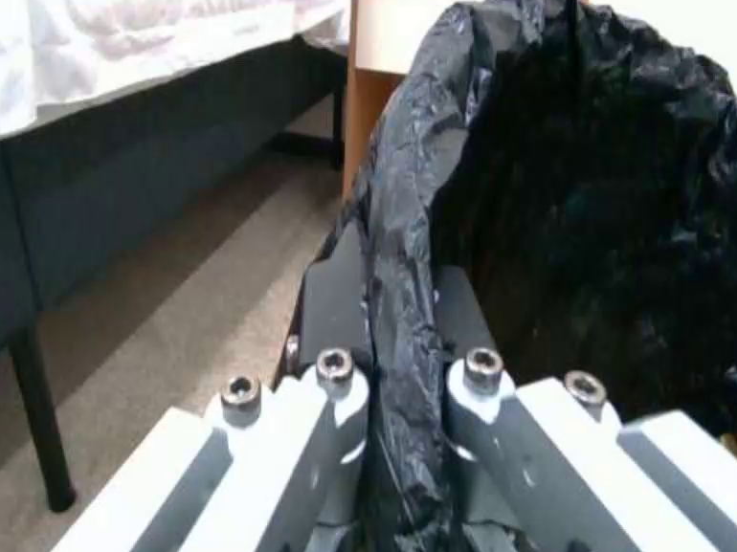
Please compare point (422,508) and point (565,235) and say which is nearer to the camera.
Looks like point (422,508).
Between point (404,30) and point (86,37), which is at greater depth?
Farther: point (404,30)
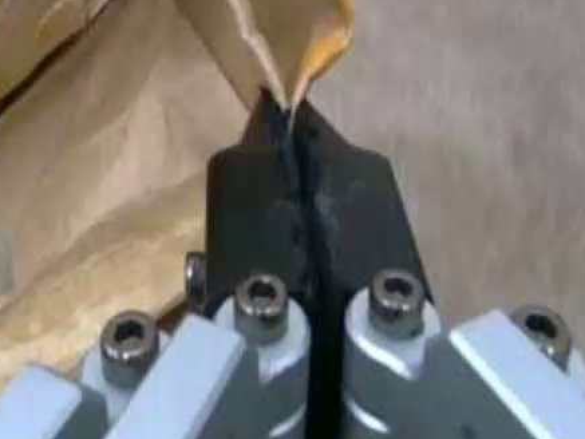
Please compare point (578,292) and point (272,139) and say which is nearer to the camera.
Looks like point (272,139).
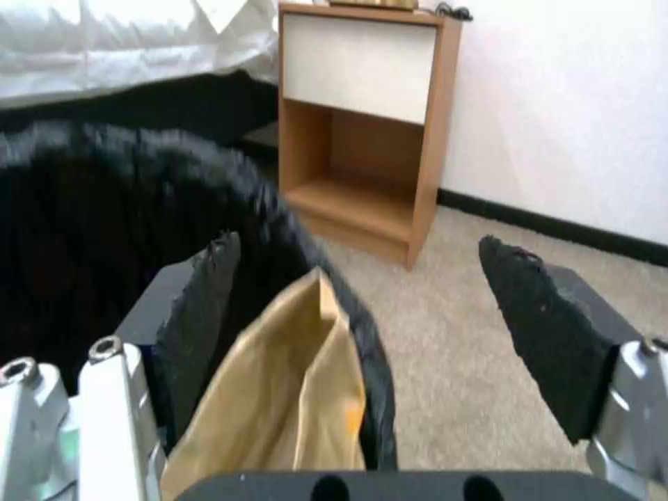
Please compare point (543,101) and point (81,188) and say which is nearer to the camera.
Looks like point (81,188).
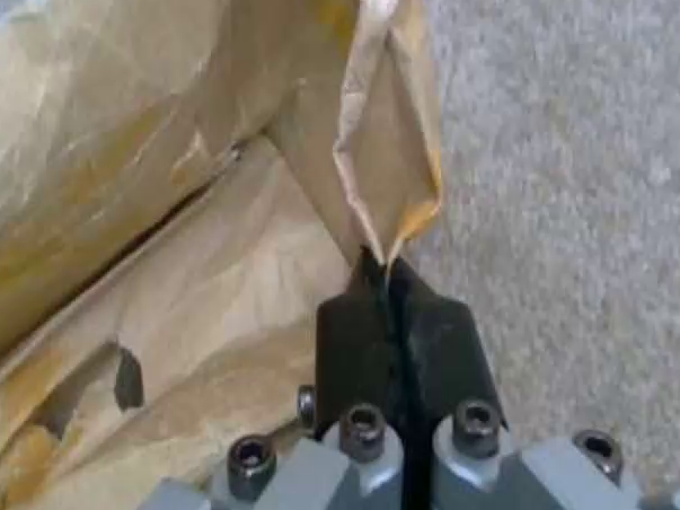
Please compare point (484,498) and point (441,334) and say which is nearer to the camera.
Looks like point (484,498).
